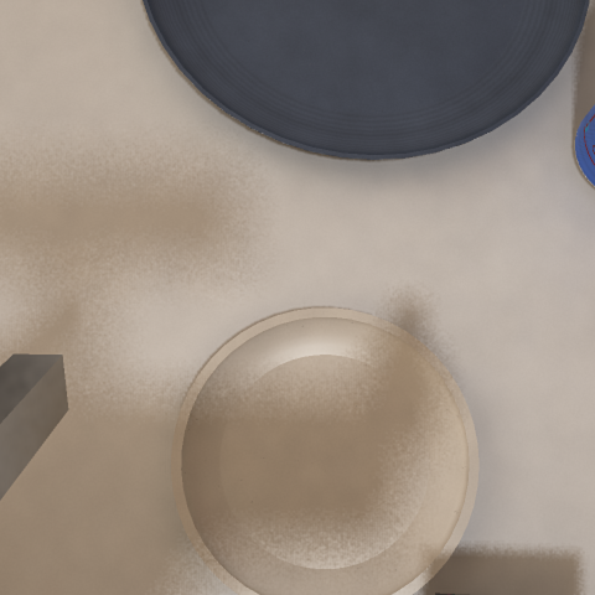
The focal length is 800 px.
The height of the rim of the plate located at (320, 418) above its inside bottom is 0.3 in.
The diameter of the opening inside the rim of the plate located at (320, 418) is 4.8 in.
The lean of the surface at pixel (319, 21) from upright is 90 deg.
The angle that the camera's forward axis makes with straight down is 14 deg.
